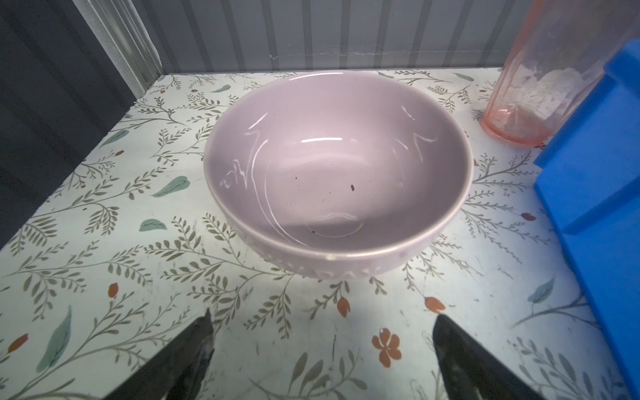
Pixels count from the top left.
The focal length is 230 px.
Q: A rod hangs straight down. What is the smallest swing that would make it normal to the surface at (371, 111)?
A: 69 deg.
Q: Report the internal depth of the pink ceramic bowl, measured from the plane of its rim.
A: 6.6 cm.
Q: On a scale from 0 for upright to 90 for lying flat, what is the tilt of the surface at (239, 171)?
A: 19 deg.
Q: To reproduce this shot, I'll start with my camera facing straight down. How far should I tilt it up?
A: 38 deg.
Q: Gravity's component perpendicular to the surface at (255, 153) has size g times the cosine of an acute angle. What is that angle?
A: 70 deg.
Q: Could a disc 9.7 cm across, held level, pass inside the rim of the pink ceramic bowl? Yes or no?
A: Yes.
